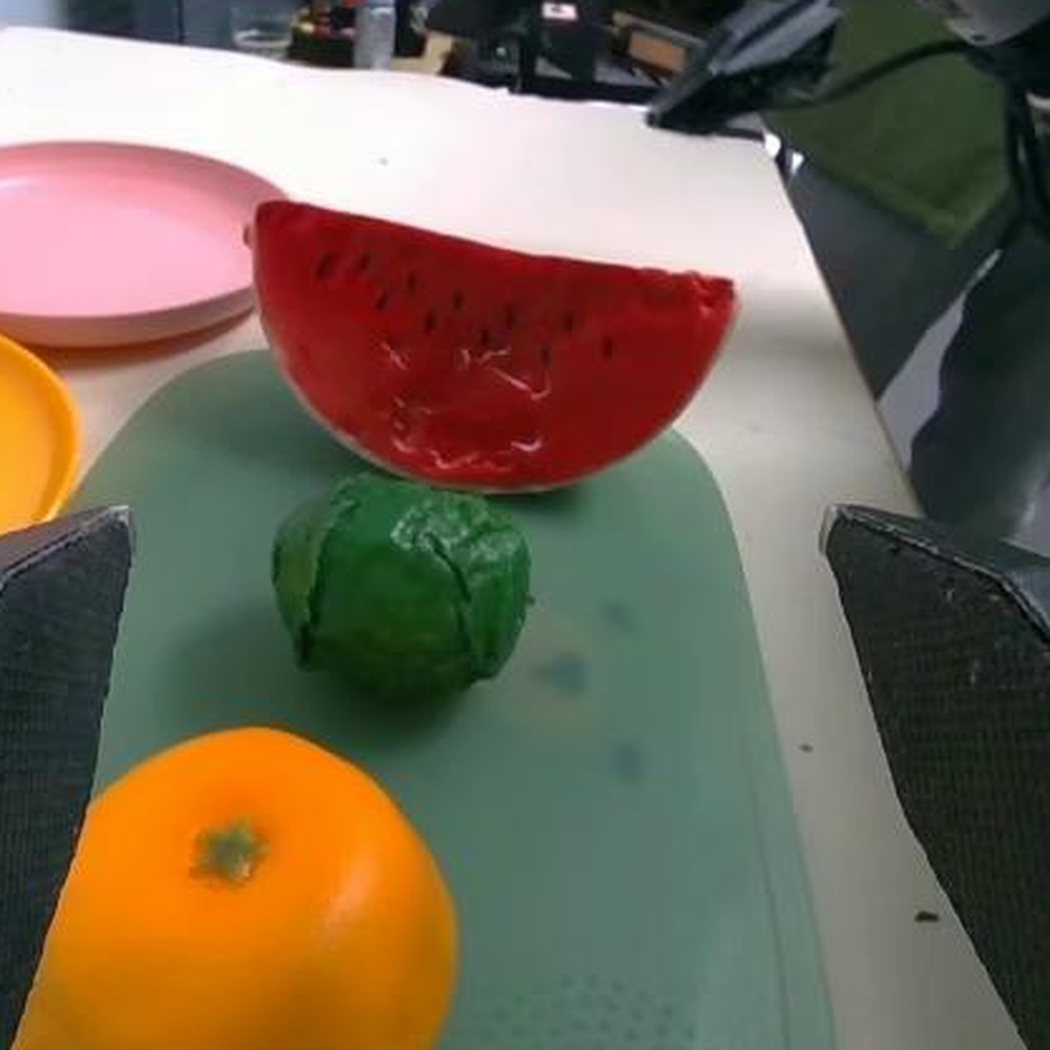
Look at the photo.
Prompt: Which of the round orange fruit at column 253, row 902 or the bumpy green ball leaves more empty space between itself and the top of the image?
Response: the round orange fruit

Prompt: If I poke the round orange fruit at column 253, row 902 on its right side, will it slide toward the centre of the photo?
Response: no

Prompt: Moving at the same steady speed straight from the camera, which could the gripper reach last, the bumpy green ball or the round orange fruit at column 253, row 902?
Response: the bumpy green ball

